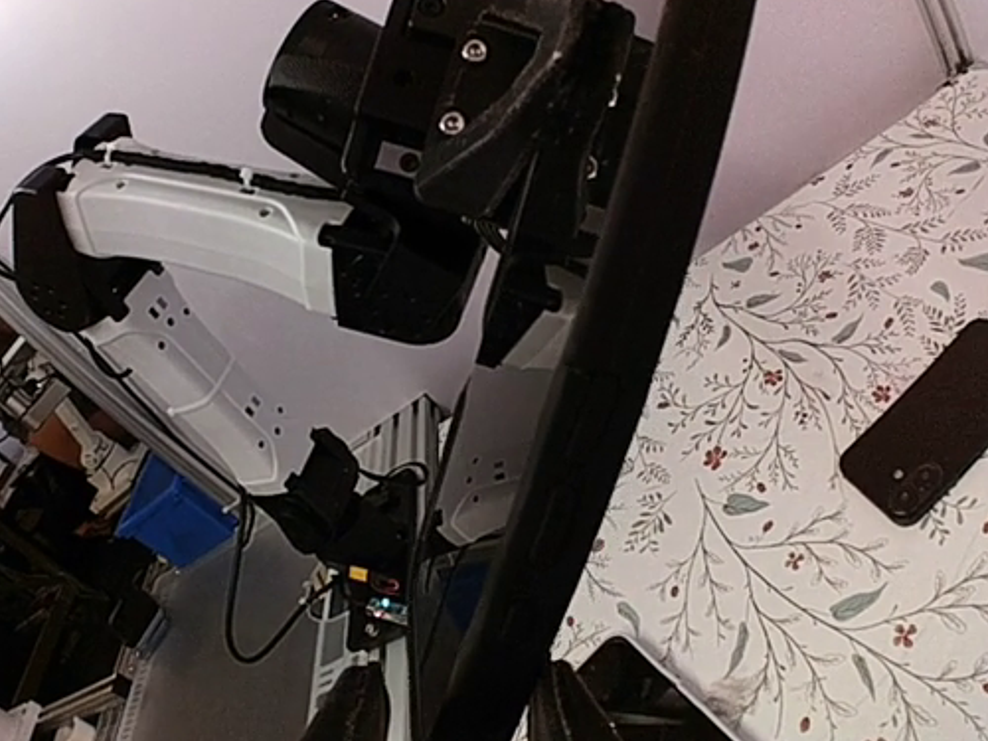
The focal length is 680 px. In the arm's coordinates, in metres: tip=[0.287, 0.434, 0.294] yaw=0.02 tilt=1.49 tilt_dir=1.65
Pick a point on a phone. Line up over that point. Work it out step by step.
Phone: at (913, 453)
Going straight down, the gripper lands at: (455, 692)
Gap right in the image ≈ 0.139 m
Gap up in the image ≈ 0.196 m
Image right, in the arm's axes = (cos(yaw), sin(yaw)) = (cos(0.02), sin(0.02)) = (1.000, 0.020)
Image up, in the arm's axes = (-sin(yaw), cos(yaw)) = (-0.020, 1.000)
Move = gap right * image right + gap up * image up = 0.139 * (1.000, 0.020) + 0.196 * (-0.020, 1.000) = (0.135, 0.199) m
Goal = tip + move = (0.287, 0.434) + (0.135, 0.199) = (0.422, 0.633) m
Length of the move = sqrt(0.135^2 + 0.199^2) = 0.240 m
Lined up to begin with (within 0.02 m)? 0.240 >= 0.02, so no
